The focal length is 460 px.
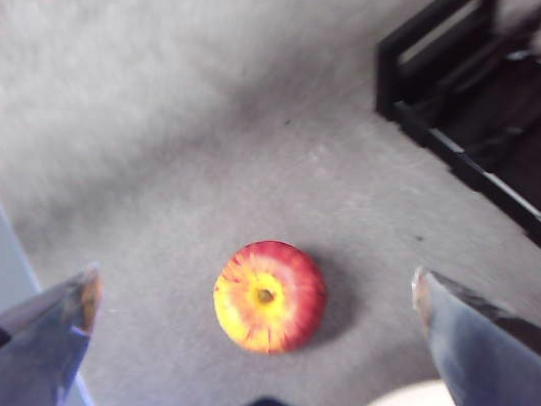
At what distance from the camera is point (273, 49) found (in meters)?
0.43

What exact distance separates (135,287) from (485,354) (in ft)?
0.98

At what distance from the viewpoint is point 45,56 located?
19.09 inches

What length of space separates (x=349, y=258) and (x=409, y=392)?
0.10 metres

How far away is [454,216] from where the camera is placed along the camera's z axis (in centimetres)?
33.5

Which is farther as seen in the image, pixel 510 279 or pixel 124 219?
pixel 124 219

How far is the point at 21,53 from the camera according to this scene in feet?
1.62

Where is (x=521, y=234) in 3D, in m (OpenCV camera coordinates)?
(0.171, 0.021, 0.323)

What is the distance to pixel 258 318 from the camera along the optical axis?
26.8 cm

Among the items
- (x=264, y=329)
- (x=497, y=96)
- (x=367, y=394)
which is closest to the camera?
(x=264, y=329)

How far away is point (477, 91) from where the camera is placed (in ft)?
1.15

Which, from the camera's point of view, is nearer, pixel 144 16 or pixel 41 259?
pixel 41 259

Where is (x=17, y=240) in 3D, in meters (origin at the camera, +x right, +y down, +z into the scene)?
(-0.217, 0.032, 0.395)

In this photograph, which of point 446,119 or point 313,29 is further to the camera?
point 313,29

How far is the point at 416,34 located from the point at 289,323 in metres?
0.21

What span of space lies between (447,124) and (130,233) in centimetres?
26.2

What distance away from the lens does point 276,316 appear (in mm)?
267

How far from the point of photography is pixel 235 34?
44.8 centimetres

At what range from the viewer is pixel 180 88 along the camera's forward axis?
1.418 feet

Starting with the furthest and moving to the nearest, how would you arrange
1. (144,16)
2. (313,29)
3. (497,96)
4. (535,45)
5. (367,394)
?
(144,16), (313,29), (535,45), (497,96), (367,394)

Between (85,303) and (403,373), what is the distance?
239mm

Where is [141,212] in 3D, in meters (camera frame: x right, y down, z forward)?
(-0.107, 0.008, 0.384)

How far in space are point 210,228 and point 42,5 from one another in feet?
1.19
